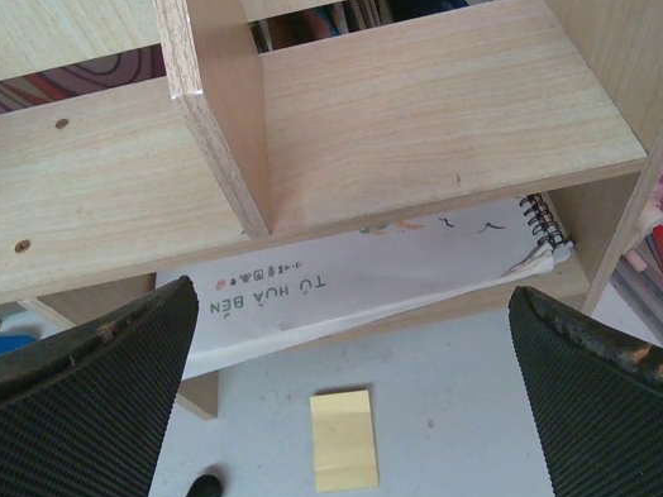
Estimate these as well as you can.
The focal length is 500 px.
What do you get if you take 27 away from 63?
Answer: Taking 27 away from 63 leaves 36.
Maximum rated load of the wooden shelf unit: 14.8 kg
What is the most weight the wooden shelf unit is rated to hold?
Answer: The wooden shelf unit is rated to hold up to 14.8 kg.
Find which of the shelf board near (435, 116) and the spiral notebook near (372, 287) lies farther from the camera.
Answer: spiral notebook
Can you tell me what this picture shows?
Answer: Two dark gripper fingers reach in from the sides in front of a light wooden shelf unit holding a large white spiral-bound pad, with a yellow piece of paper lying below it.
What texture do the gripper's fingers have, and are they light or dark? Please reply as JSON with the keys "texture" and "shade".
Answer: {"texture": "fine parallel ridges", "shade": "dark"}
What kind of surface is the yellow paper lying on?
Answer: It is lying on a plain, pale grey surface.
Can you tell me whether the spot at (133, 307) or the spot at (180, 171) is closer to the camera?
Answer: spot at (133, 307)
